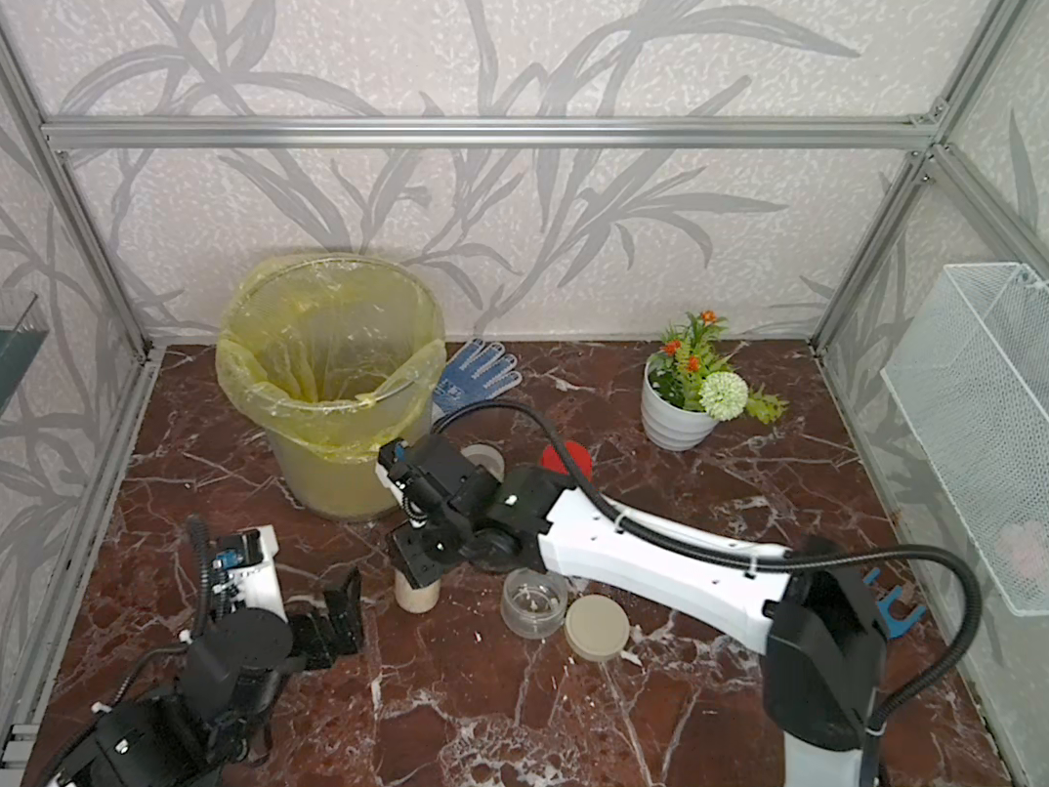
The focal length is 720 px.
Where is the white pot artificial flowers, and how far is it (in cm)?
(686, 384), 98.6 cm
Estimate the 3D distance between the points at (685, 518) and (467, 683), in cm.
38.5
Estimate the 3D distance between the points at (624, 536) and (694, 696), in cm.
43.6
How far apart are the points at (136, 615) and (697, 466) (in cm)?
80.6
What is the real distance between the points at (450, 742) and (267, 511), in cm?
40.9
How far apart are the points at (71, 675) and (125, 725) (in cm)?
42.8
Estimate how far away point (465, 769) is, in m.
0.81
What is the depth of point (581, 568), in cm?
57.1
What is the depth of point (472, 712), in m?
0.85
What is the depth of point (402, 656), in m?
0.89
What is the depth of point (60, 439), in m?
1.05
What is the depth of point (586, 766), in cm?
81.0
